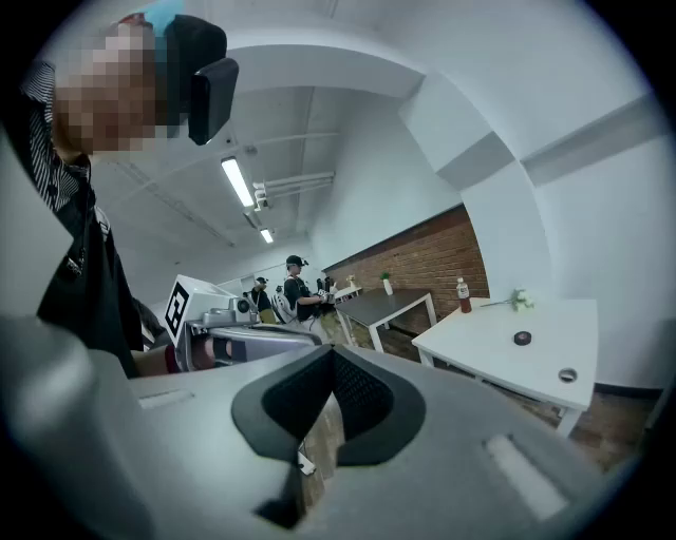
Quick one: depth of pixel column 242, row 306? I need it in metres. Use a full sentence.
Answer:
The picture puts pixel column 242, row 306 at a depth of 0.177 m.
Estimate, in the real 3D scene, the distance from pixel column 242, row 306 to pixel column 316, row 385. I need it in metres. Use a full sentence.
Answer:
The actual distance between pixel column 242, row 306 and pixel column 316, row 385 is close to 0.143 m.
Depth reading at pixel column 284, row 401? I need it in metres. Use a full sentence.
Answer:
The camera sees pixel column 284, row 401 at a depth of 0.063 m.
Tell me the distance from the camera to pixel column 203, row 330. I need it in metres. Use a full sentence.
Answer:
Pixel column 203, row 330 has a depth from the camera of 0.133 m.
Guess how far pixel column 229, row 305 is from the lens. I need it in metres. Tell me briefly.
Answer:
Pixel column 229, row 305 is at a depth of 0.171 m.
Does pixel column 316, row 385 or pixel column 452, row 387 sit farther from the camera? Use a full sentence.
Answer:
Between pixel column 316, row 385 and pixel column 452, row 387, the object deeper in the scene is pixel column 316, row 385.
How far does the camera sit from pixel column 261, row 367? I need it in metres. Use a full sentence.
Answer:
The camera sees pixel column 261, row 367 at a depth of 0.072 m.
